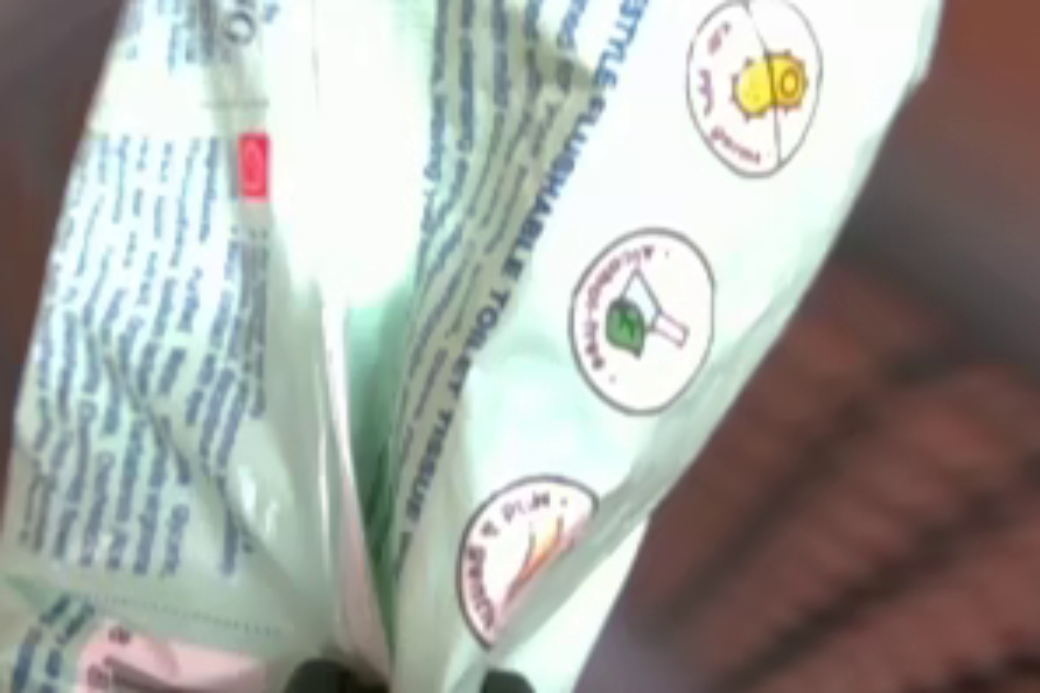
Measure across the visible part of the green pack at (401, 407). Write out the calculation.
Real size ≈ 6.2 cm
Edges: (47, 298), (667, 489)
Size in the image = √((667 - 47)² + (489 - 298)²) = 649 px
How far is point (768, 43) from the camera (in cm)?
9.5
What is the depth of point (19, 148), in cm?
27.7
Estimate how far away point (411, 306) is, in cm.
9.8
